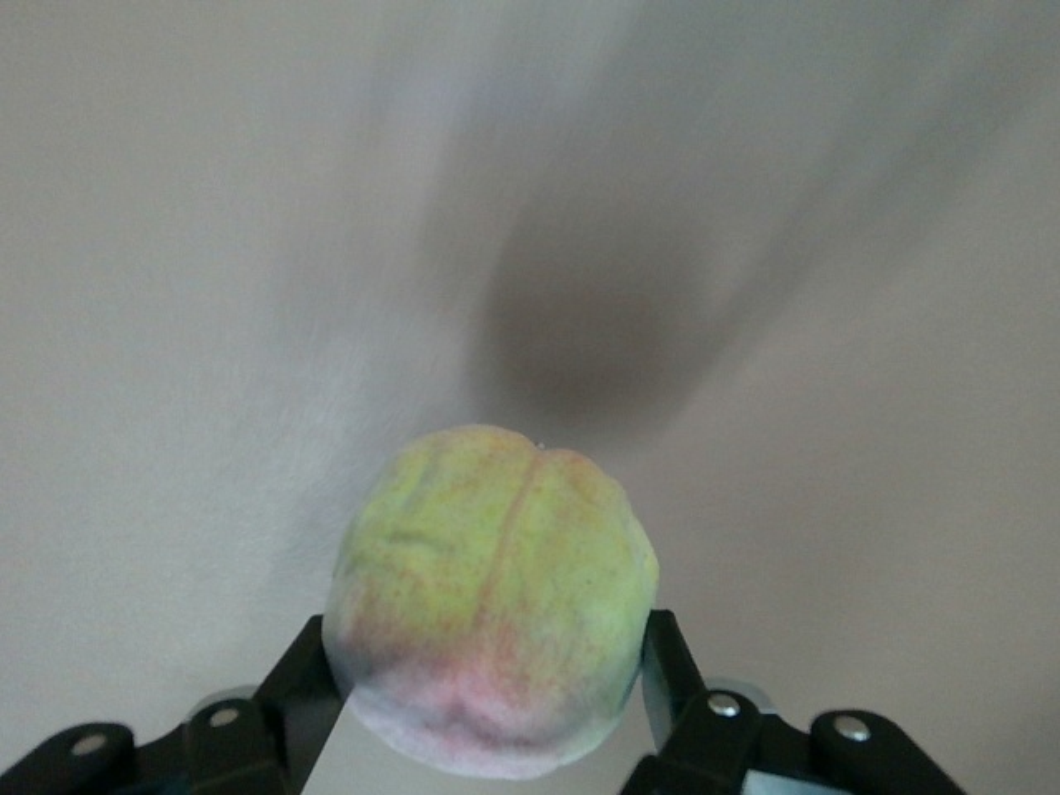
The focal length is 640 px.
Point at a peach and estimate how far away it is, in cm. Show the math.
Position in the image: (494, 583)
Opposite edges: (340, 555), (638, 654)
Apparent span = sqrt((638 - 340)^2 + (654 - 555)^2) = 314 px
True span ≈ 6.6 cm
Depth = focal length * true span / apparent span = 640 * 6.6 / 314 = 13.5 cm
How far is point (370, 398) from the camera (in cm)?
22.8
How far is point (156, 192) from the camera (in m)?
0.198
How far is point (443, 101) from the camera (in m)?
0.186
